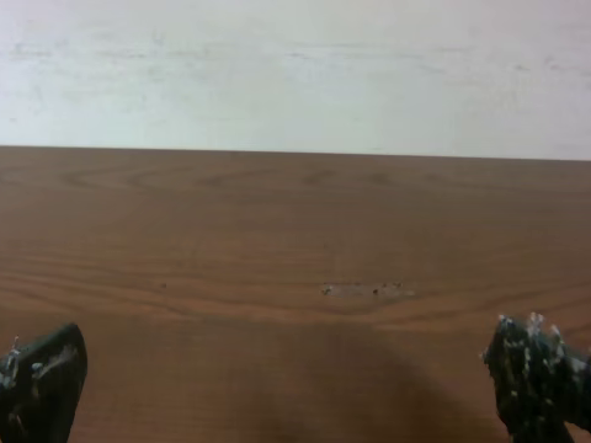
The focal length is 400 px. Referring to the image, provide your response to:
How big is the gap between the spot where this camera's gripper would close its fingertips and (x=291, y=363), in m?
0.206

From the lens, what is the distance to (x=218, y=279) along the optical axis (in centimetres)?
36.2

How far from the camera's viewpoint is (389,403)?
0.869ft

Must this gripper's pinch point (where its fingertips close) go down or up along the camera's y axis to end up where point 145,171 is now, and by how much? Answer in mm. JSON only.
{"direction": "up", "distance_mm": 104}

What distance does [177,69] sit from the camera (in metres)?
0.555

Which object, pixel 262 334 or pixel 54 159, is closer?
pixel 262 334

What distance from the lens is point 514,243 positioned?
1.381ft

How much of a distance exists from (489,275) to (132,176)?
447mm

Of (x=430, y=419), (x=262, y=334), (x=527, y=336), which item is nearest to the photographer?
(x=527, y=336)

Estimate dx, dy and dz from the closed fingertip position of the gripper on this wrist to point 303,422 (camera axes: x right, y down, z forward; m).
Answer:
(0.009, 0.092, 0.157)

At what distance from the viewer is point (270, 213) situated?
462mm

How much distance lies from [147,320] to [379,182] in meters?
0.339

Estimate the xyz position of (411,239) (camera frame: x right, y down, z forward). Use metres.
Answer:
(0.121, 0.019, 0.424)

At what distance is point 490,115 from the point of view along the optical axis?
576 mm

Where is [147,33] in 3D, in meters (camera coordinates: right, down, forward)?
(-0.202, -0.256, 0.533)

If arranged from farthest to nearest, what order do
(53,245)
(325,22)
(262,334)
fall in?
(325,22), (53,245), (262,334)

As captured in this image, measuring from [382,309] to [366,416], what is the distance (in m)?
0.099

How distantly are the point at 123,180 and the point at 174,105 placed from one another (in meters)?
0.139

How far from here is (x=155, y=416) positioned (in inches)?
9.89

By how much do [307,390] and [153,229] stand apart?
25.1 centimetres

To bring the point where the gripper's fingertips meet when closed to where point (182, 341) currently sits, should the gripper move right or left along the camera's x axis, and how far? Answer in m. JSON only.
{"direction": "left", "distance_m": 0.082}

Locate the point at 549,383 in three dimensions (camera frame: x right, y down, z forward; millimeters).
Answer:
(47, 30, 76)

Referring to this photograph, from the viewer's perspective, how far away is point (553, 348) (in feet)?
0.252

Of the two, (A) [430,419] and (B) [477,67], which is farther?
(B) [477,67]

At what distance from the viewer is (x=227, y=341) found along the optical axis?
0.995ft

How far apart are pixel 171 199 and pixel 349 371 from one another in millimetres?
304

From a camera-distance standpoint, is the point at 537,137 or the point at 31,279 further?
the point at 537,137
